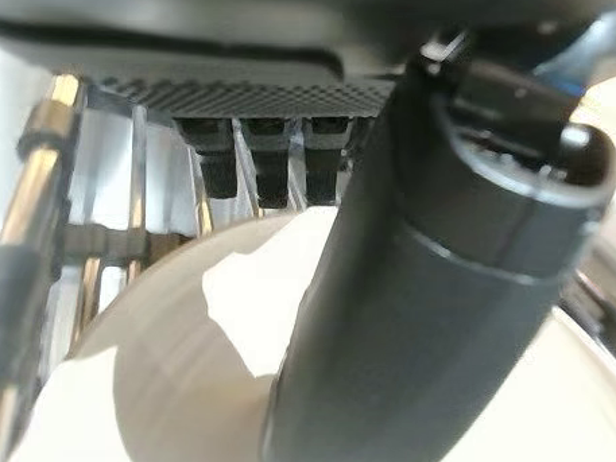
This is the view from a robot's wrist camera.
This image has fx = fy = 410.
Operator: Tell me how much more distant point [558, 438] is than point [107, 85].
Robot: 7.9 cm
Operator: Find the depth of point [185, 104].
Robot: 7.8 cm
Operator: the depth at point [228, 11]?
Robot: 4.8 cm
Operator: Which of these two is further from the camera: point [414, 210], point [142, 336]?
Robot: point [142, 336]
Operator: How far away from the viewer does point [16, 391] sit?
Robot: 10.0 cm
